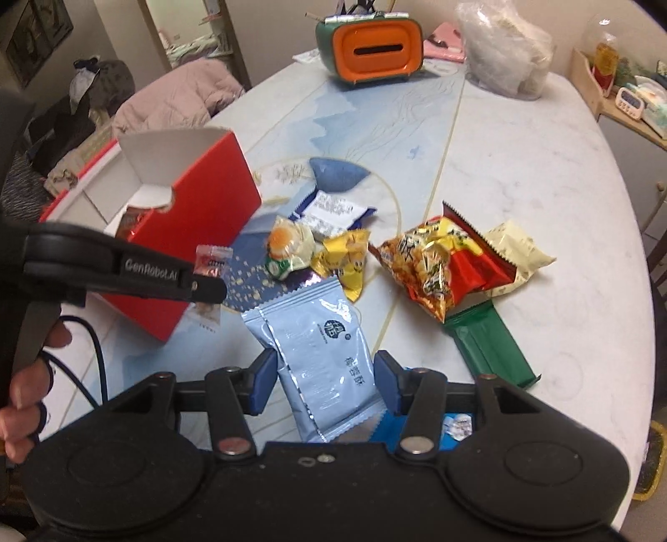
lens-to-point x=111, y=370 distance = 28 centimeters
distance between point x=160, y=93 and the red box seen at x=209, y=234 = 97 centimeters
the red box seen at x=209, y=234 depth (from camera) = 30 centimeters
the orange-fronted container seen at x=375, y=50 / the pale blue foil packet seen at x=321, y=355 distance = 58 centimeters
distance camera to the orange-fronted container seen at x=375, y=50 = 46 centimeters
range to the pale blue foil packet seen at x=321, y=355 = 15 centimeters
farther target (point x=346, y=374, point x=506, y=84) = point x=506, y=84
